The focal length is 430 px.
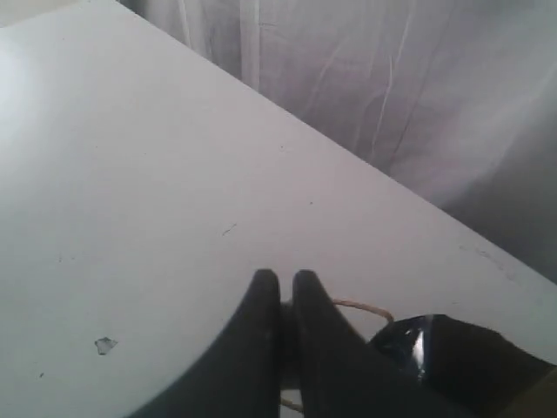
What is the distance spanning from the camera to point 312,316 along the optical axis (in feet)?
0.30

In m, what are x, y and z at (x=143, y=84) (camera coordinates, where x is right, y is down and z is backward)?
(-0.257, -0.203, -0.823)

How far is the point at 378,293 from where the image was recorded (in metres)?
0.57

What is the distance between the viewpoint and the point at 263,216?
2.081ft

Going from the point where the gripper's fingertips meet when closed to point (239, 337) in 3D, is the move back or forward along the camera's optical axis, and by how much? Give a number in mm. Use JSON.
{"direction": "back", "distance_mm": 36}

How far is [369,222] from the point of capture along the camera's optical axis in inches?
25.19

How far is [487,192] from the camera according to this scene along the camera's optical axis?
2.312 feet

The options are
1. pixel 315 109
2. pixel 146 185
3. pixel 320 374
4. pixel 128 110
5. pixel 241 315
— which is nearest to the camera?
pixel 320 374

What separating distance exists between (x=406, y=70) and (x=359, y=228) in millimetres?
272

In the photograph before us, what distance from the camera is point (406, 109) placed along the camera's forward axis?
0.74 m

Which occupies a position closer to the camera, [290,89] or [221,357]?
[221,357]

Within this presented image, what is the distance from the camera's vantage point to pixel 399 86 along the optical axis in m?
0.72

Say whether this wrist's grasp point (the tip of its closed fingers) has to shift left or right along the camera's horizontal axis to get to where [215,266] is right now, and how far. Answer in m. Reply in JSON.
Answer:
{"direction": "left", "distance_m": 0.085}

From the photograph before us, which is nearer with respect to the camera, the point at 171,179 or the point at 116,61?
the point at 171,179

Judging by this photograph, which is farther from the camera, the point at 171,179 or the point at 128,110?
the point at 128,110

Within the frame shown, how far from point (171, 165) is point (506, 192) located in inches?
20.92

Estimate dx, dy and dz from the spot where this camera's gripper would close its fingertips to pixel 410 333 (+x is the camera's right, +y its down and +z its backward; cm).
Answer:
(8.1, 5.4, -14.8)

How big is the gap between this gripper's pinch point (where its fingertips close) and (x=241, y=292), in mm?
445

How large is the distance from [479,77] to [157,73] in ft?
1.89

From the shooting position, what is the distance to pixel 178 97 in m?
0.80

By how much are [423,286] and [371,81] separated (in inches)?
14.55

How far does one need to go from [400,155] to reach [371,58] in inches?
7.33

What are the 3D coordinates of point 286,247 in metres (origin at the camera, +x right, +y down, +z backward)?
(0.013, 0.079, -0.602)

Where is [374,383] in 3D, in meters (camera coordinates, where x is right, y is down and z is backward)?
(0.015, 0.030, -0.066)

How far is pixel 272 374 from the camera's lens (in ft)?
0.24

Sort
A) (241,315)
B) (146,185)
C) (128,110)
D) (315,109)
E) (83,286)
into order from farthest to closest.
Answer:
(315,109) → (128,110) → (146,185) → (83,286) → (241,315)

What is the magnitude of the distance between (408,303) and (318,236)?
14.9cm
